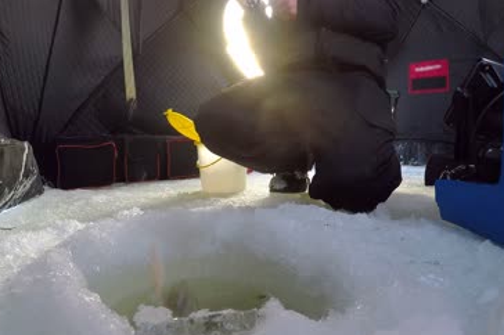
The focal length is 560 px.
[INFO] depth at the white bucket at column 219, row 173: 258.5 centimetres
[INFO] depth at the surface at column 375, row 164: 202.3 centimetres
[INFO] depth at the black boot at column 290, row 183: 248.7 centimetres
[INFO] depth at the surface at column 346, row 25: 206.2 centimetres
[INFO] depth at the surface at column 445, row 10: 382.9 centimetres
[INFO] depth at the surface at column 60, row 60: 289.4 centimetres
